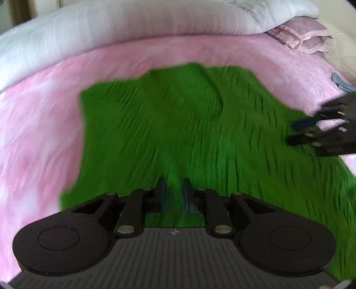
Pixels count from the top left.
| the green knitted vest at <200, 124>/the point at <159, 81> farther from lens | point at <159, 81> |
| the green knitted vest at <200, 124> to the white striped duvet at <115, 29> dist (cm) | 37 |
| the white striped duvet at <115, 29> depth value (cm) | 35 |
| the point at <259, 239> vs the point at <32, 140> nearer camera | point at <259, 239> |
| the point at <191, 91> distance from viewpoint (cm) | 24 |
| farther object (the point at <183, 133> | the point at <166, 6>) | point at <166, 6> |
